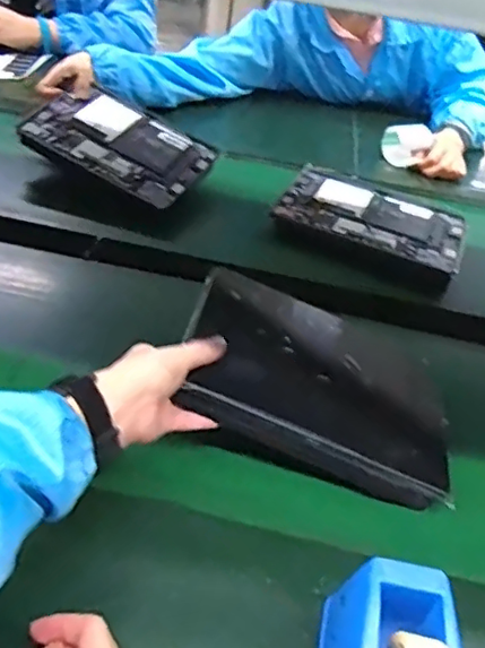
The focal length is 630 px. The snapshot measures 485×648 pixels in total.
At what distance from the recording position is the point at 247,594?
492mm

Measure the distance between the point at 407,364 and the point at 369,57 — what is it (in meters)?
0.767

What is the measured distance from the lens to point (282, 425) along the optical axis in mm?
534

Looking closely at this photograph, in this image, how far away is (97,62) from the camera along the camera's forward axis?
978mm

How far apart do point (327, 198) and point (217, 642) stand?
1.997ft

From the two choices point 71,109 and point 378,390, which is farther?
point 71,109

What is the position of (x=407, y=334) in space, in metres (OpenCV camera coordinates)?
(0.179, 0.007, 0.694)

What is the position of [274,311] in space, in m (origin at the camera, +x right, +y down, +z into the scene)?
(0.030, -0.016, 0.619)

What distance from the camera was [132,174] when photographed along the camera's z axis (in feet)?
2.792

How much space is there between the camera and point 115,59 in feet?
3.244

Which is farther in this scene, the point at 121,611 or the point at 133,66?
the point at 133,66

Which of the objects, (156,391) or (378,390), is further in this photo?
(378,390)

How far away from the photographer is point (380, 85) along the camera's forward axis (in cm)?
120.3

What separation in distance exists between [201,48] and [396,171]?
42.3 cm

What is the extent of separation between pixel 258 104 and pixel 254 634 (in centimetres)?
103.4

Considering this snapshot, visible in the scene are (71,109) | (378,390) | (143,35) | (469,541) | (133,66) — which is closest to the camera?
(469,541)

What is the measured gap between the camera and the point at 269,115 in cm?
124.9

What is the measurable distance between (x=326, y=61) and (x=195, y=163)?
455mm

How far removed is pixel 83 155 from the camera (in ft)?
2.829

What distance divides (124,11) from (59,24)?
15.1cm

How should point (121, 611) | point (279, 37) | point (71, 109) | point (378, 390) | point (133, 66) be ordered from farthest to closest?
1. point (279, 37)
2. point (133, 66)
3. point (71, 109)
4. point (378, 390)
5. point (121, 611)

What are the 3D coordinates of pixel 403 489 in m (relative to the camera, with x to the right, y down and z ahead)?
(0.135, 0.136, 0.553)

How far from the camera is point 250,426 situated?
1.792ft
